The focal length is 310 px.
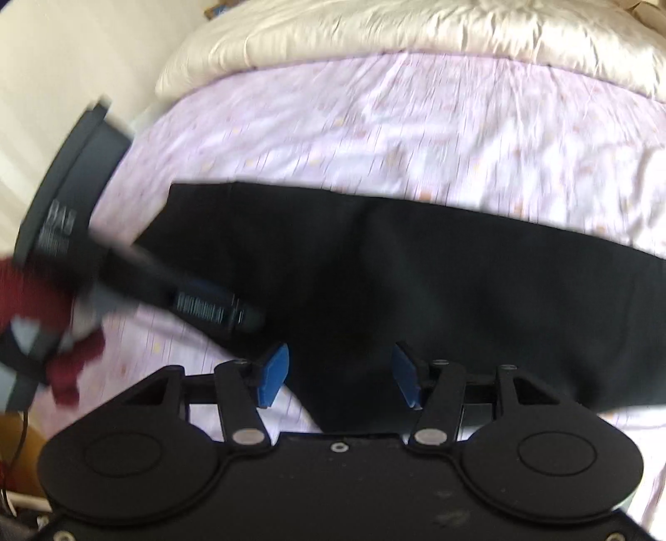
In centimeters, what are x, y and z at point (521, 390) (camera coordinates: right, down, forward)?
(5.3, 3.5, 7.6)

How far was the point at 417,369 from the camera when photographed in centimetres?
9.7

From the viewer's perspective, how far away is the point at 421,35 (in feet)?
1.217

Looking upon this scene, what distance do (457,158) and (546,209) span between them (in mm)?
98

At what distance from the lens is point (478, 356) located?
0.174 metres

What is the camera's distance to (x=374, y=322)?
0.203 metres

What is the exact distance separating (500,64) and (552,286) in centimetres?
39.5

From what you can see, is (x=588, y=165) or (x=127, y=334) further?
(x=127, y=334)

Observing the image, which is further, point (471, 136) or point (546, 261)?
point (471, 136)

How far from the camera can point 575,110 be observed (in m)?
0.274

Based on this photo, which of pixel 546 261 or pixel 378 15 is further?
pixel 378 15

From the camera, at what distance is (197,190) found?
1.125 ft

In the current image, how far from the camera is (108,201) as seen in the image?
44.8 centimetres

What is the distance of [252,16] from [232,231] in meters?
0.680

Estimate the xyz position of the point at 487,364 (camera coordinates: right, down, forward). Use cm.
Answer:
(8.9, 5.6, 17.0)

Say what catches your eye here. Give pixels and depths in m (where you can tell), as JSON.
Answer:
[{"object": "dark red glove", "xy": [75, 357]}, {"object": "cream quilt", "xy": [416, 29], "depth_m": 0.367}, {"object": "pale wall", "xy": [62, 62]}, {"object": "pants", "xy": [416, 271], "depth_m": 0.214}]

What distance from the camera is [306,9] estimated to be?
49.4 centimetres

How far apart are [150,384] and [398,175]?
0.257 metres
